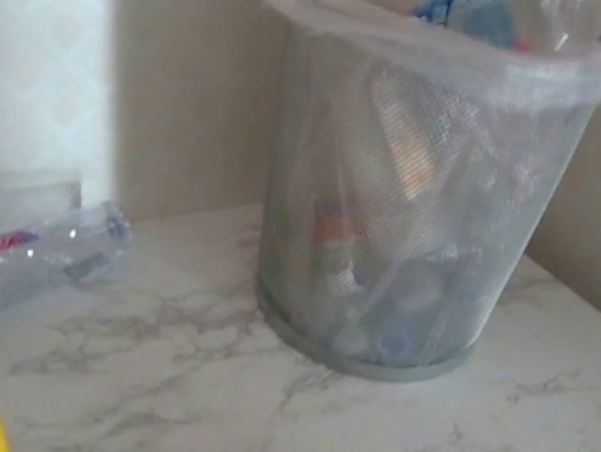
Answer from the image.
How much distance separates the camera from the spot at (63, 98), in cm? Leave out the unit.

58.4

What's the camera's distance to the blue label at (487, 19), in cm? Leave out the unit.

39.4

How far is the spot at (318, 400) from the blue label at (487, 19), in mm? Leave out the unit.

303

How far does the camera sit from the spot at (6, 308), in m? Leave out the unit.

0.544

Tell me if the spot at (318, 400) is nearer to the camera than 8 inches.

No.

